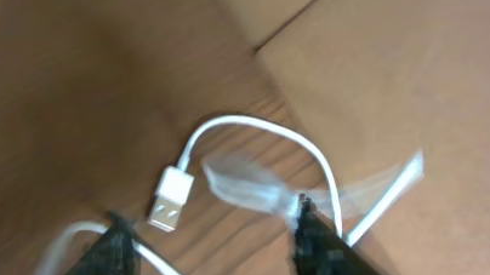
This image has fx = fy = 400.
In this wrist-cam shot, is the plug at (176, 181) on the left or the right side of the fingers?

I'd say left.

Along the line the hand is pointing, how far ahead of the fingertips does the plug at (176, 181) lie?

Still 7.5 centimeters.

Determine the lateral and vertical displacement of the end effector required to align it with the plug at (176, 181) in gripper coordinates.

It's 1.3 centimeters left and 3.3 centimeters down.

